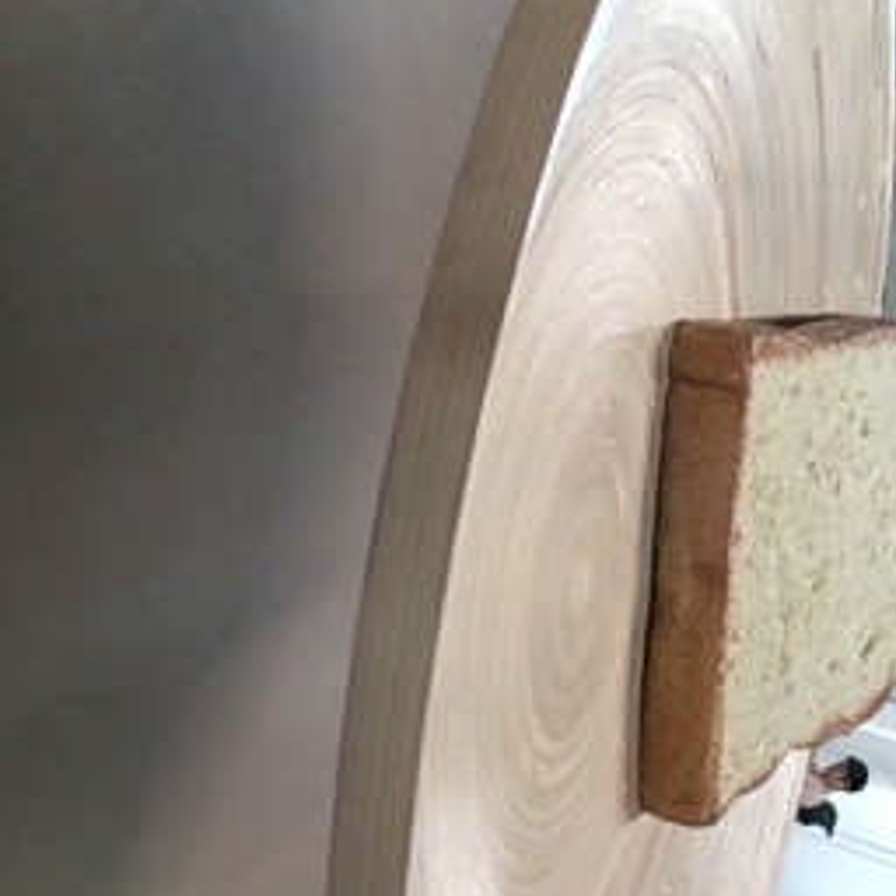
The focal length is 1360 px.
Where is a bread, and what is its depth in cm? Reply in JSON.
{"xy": [817, 435], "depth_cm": 26.5}
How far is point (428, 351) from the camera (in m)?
0.144
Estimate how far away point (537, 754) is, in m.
0.236
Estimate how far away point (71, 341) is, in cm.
28.0
